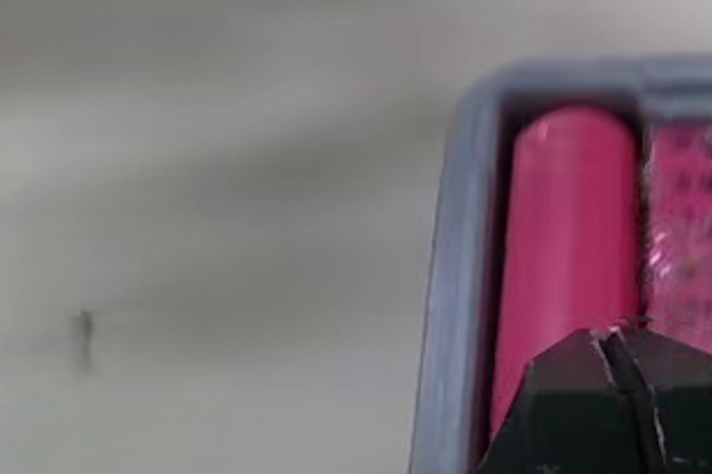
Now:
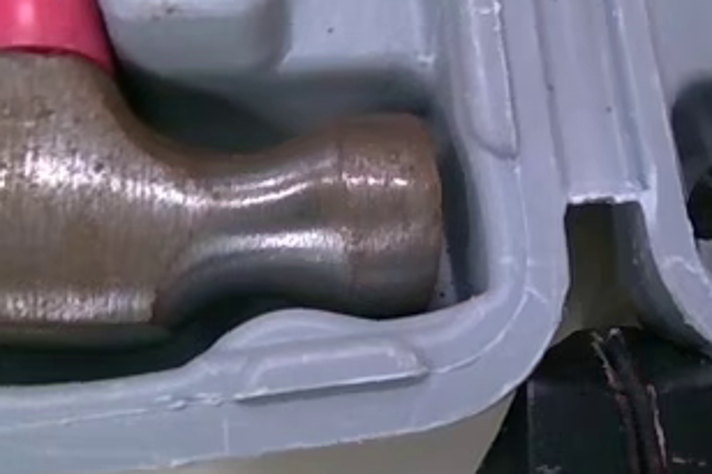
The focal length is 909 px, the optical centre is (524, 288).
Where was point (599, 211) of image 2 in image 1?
out of view
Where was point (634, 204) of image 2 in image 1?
out of view
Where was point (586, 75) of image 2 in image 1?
out of view
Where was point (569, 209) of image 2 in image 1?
out of view
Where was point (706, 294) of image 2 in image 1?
out of view
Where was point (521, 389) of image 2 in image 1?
on the gripper
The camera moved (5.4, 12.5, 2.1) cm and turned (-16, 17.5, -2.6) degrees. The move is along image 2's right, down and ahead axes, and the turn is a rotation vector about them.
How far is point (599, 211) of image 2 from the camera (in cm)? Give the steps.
In image 1: out of view, so can't triangulate
Depth by eye ≈ 8.8 cm
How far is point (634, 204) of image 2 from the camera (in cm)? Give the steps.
In image 1: out of view, so can't triangulate
Depth by eye ≈ 8.5 cm
